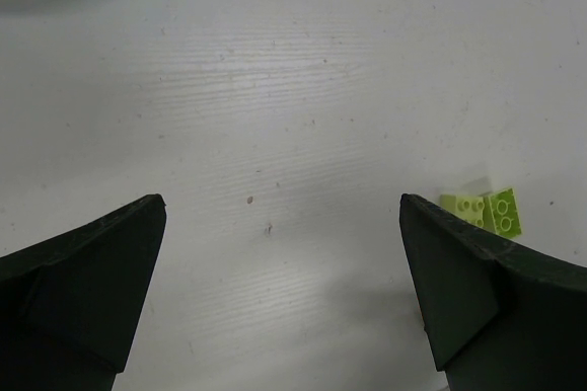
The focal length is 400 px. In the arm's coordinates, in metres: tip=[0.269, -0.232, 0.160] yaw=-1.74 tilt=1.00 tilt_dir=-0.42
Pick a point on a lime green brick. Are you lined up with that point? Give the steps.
Lime green brick: pixel (500, 214)
Where the gripper would land if lowered straight down: (214, 194)
Error right in the picture ≈ 0.253 m
Error up in the picture ≈ -0.024 m
Picture right, in the arm's axes = (cos(yaw), sin(yaw)) = (cos(-1.74), sin(-1.74)) = (-0.168, -0.986)
Picture up, in the arm's axes = (-sin(yaw), cos(yaw)) = (0.986, -0.168)
Move = error right × picture right + error up × picture up = 0.253 × (-0.168, -0.986) + (-0.024) × (0.986, -0.168) = (-0.066, -0.245) m
New position = tip + move = (0.269, -0.232) + (-0.066, -0.245) = (0.203, -0.477) m
Length of the move = √((-0.066)² + (-0.245)²) = 0.254 m
Lined up (within 0.02 m)? 0.254 ≥ 0.02, so no
